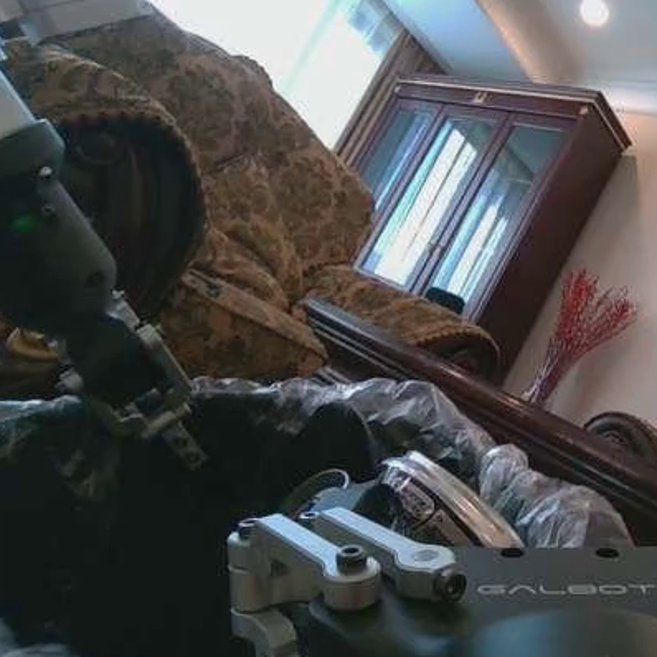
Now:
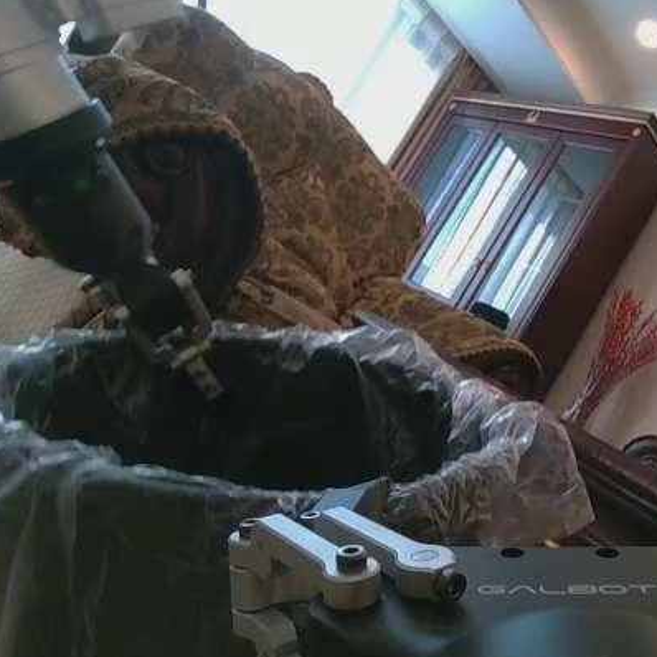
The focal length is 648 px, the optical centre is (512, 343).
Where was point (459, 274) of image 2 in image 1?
[412, 260]
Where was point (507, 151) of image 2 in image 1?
[455, 133]
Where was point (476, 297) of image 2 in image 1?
[430, 283]
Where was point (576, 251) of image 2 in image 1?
[529, 232]
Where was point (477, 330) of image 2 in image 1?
[433, 315]
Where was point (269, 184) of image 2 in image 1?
[209, 172]
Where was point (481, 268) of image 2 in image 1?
[434, 252]
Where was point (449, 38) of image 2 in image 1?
[391, 19]
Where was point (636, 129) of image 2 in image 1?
[583, 108]
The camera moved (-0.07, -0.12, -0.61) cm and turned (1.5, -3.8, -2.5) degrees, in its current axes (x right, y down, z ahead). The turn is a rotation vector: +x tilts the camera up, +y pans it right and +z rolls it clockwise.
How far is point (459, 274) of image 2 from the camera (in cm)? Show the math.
Same point in image 1: (412, 260)
Lens distortion: small
Corrected for the turn = (412, 260) rotated by (-1.5, 3.8, 2.5) degrees = (459, 274)
Disparity in x = 459 − 459 = 0 px, too small to triangulate
Depth by eye ≈ 332.3 cm
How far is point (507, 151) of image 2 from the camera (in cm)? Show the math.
Same point in image 1: (455, 133)
Lens distortion: small
Corrected for the turn = (455, 133) rotated by (-1.5, 3.8, 2.5) degrees = (507, 151)
Disparity in x = 507 − 507 = 0 px, too small to triangulate
Depth by eye ≈ 353.4 cm
